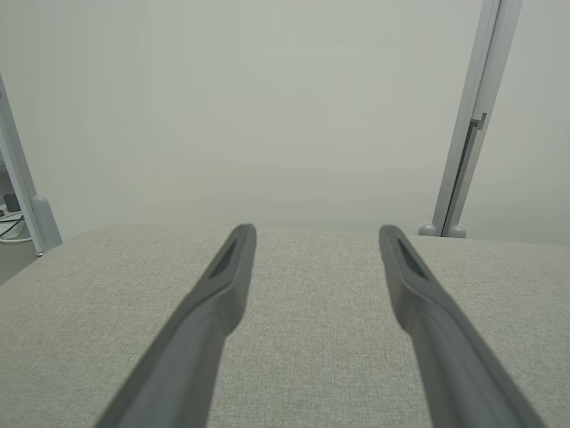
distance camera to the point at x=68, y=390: 10.0 in
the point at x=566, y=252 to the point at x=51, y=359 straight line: 23.5 in
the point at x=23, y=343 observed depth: 11.8 in
